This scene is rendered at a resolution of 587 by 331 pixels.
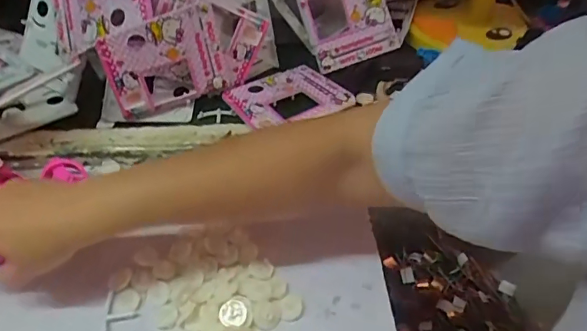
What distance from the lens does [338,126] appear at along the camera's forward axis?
36.7cm

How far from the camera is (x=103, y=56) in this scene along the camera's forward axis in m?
0.543

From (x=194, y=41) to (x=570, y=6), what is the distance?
0.646 m

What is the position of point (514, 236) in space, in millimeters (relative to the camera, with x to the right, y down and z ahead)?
(134, 43, 285)

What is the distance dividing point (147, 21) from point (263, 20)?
15.8cm

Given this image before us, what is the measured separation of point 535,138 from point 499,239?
0.231 feet

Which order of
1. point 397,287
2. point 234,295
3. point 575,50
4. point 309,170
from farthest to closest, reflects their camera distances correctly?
point 397,287 > point 234,295 > point 309,170 > point 575,50

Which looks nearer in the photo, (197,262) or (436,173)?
(436,173)

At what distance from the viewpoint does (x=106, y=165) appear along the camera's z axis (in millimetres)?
559

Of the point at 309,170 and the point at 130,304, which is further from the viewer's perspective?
the point at 130,304

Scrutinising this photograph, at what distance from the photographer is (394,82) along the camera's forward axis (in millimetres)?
661

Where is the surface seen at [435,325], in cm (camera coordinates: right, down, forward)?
(23.0, 25.9, 76.2)

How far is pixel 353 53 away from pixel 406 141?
395 millimetres

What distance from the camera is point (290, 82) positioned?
2.142 feet

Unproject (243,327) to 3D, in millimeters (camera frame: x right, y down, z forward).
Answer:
(-44, 141, 410)

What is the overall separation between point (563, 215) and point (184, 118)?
47.0cm

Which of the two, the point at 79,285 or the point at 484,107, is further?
the point at 79,285

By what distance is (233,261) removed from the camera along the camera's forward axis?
46.5cm

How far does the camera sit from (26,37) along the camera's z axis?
644 millimetres

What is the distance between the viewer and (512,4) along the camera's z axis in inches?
31.82

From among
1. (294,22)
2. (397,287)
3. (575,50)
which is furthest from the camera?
(397,287)

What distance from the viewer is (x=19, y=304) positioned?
1.419 feet

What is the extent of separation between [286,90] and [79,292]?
0.348 m
